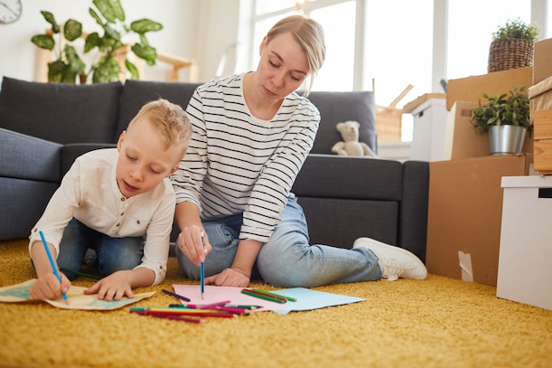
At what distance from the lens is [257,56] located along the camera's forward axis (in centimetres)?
426

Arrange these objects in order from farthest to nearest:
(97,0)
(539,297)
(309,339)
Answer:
(97,0) → (539,297) → (309,339)

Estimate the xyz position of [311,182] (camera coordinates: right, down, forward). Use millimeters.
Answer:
(126, -7, 1610)

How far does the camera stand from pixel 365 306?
35.5 inches

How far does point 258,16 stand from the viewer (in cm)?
423

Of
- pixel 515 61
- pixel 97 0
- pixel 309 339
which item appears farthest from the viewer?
pixel 97 0

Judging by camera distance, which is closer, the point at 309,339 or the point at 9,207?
the point at 309,339

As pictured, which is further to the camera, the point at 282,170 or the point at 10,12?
the point at 10,12

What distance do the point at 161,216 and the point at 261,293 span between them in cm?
29

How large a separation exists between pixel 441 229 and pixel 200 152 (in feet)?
2.75

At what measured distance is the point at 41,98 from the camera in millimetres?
2152

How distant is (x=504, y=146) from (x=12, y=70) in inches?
133

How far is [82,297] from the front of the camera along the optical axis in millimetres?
786

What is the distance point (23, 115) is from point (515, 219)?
2.09 metres

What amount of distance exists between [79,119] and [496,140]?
1.78 meters

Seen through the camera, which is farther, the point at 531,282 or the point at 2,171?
the point at 2,171

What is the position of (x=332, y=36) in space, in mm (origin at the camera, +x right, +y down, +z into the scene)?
(474, -1227, 3758)

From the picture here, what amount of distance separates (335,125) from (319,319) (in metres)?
1.44

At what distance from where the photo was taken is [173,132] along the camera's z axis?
0.91 meters

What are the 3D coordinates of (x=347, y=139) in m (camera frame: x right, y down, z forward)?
(0.32, -0.20, 2.04)

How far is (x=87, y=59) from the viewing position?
381cm

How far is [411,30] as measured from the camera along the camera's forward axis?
329 cm

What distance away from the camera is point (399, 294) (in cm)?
106
